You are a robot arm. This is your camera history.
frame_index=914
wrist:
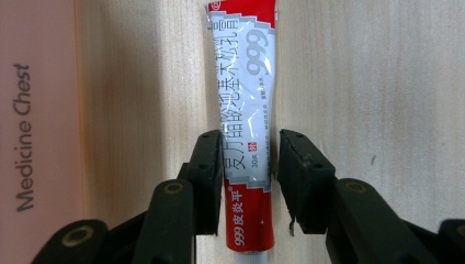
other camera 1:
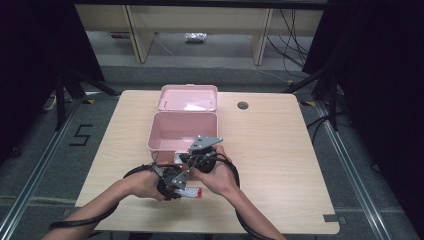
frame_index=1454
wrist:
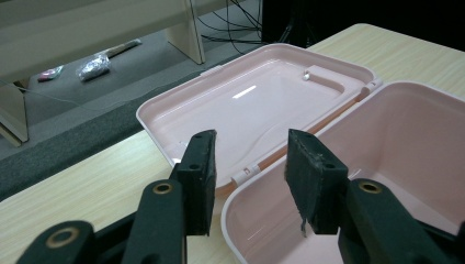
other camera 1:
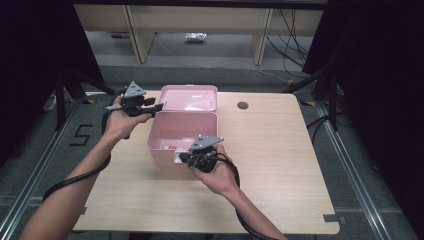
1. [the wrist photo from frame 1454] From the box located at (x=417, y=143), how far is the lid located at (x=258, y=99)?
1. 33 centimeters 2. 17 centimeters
2.
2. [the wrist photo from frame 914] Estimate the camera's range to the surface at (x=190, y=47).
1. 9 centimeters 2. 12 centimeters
2.
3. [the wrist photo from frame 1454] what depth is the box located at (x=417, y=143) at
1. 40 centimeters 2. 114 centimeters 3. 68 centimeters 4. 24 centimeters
4.
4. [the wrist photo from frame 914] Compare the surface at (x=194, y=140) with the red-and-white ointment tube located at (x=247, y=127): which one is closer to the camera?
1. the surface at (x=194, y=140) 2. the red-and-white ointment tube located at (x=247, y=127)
2.
